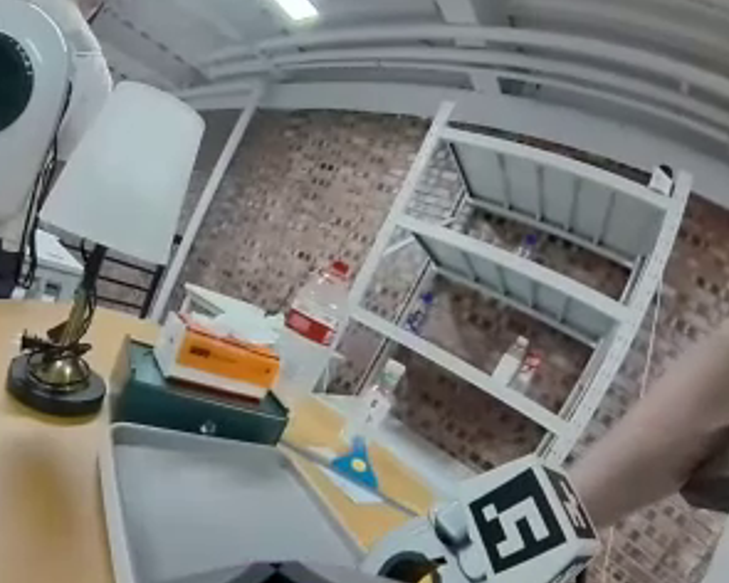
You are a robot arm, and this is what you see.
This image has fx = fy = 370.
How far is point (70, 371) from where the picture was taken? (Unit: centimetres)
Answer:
37.2 centimetres.
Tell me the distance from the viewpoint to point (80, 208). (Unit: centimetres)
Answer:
33.7 centimetres.
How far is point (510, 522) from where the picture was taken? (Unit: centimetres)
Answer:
19.8 centimetres.
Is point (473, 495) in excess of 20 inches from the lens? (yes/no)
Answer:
No.
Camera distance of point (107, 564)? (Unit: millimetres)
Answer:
196 millimetres.
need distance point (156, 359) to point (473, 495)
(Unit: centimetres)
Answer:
43.1 centimetres.
